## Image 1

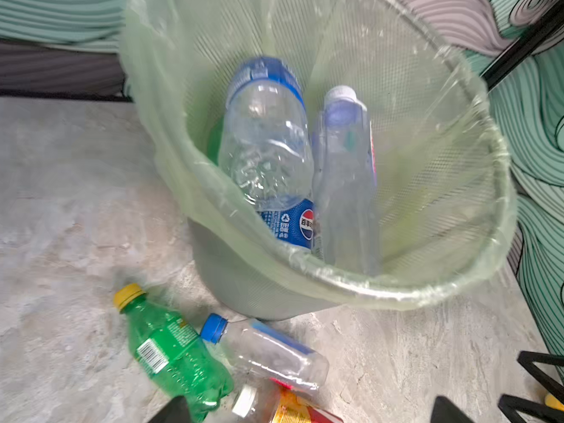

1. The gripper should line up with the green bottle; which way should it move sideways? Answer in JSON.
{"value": "left"}
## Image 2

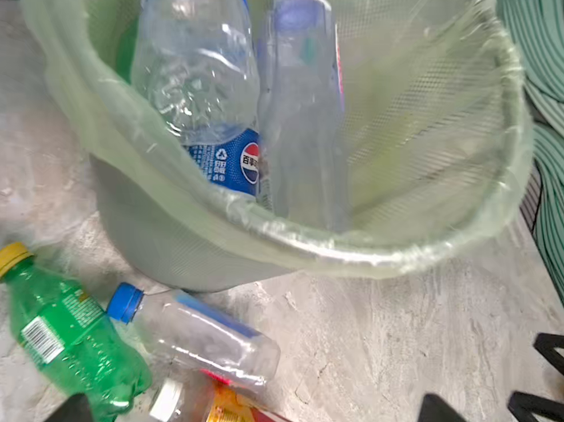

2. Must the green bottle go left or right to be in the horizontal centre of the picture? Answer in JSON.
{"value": "right"}
